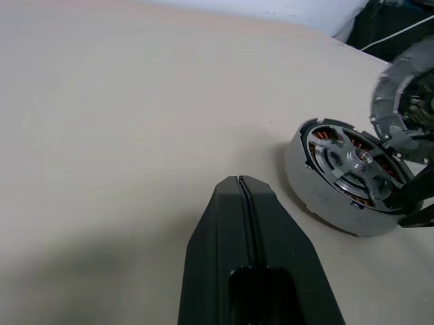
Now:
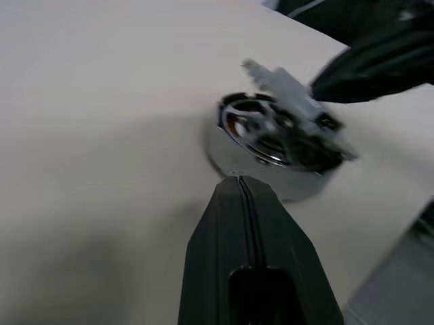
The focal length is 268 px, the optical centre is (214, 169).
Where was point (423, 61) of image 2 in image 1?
out of view
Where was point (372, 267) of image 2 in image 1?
out of view
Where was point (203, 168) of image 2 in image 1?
hidden
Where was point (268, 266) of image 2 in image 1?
on the gripper
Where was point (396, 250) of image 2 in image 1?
out of view
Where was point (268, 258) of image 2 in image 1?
on the gripper
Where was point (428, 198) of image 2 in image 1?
out of view
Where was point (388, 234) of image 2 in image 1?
out of view
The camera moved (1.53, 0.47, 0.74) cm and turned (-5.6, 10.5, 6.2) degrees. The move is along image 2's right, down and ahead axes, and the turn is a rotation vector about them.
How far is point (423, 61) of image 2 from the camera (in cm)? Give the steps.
Same point in image 1: out of view, so can't triangulate
Depth by eye ~ 12.3 cm
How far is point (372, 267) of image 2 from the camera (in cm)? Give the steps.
Same point in image 1: out of view, so can't triangulate
Depth by eye ~ 14.9 cm
